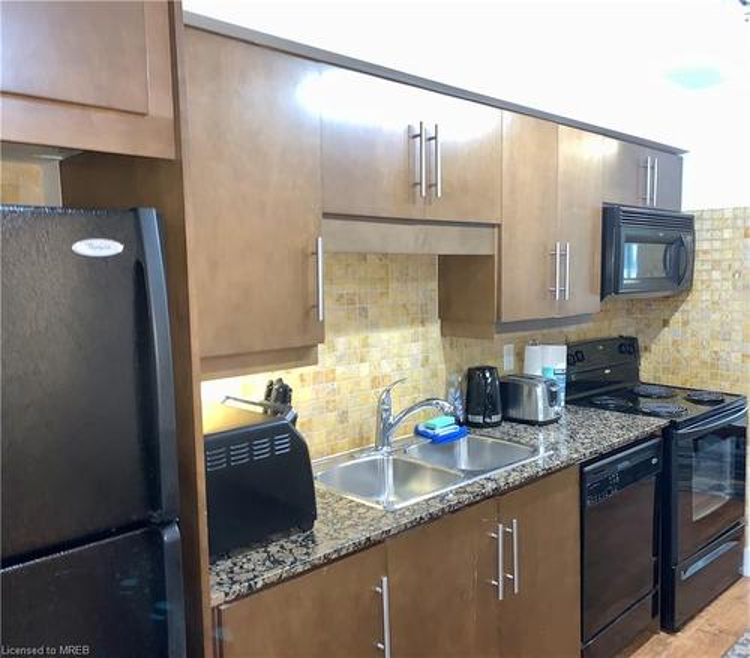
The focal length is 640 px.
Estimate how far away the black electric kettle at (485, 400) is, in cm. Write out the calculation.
Opposite edges: (483, 365), (483, 427)
Physical size ≈ 24.6 cm
Size in the image = 427 - 365 = 62 px
Depth = focal length * physical size / size in the image = 640 * 24.6 / 62 = 253.9 cm
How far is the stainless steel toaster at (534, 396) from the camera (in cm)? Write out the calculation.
Opposite edges: (500, 400), (560, 400)
Physical size ≈ 24.1 cm
Size in the image = 560 - 500 = 60 px
Depth = focal length * physical size / size in the image = 640 * 24.1 / 60 = 257.1 cm
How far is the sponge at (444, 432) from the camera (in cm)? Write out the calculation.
Opposite edges: (414, 433), (468, 433)
Physical size ≈ 19.5 cm
Size in the image = 468 - 414 = 54 px
Depth = focal length * physical size / size in the image = 640 * 19.5 / 54 = 231.1 cm
